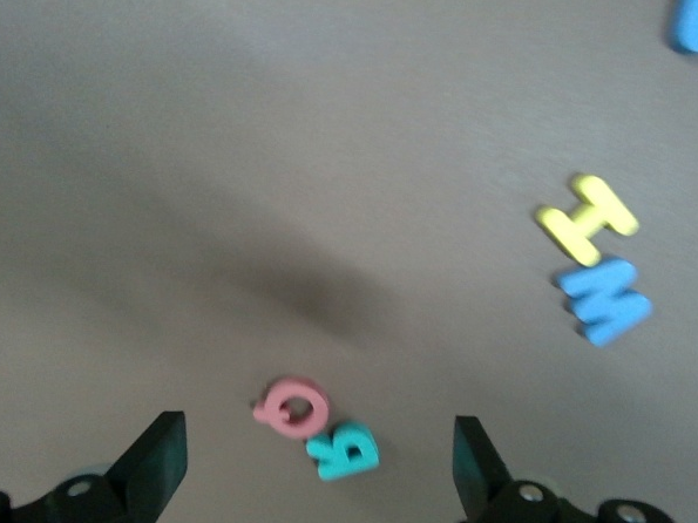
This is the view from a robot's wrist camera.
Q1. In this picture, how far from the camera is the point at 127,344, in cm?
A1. 23.3 centimeters

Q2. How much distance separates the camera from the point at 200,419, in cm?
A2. 24.4 centimeters

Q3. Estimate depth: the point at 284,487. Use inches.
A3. 10.1 inches

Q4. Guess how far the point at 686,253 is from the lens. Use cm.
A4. 20.8 centimeters

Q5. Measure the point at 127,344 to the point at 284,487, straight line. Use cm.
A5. 11.8 centimeters

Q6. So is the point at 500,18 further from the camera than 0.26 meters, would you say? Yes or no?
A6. no

